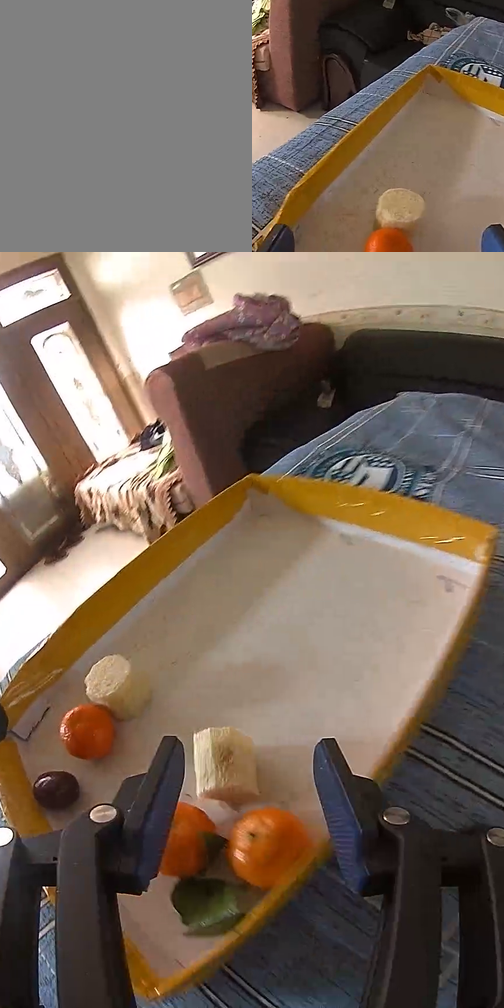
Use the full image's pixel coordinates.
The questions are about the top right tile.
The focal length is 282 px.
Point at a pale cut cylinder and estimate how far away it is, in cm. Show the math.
Position in the image: (400, 208)
Opposite edges: (376, 207), (424, 210)
Apparent size = √((424 - 376)² + (210 - 207)²) = 48 px
True size ≈ 3.6 cm
Depth = focal length · true size / apparent size = 282 · 3.6 / 48 = 21.2 cm
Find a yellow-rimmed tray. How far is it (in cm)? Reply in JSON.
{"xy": [345, 141], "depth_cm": 24.0}
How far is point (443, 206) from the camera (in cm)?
24.8
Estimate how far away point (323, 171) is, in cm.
22.2
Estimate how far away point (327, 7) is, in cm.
125.5
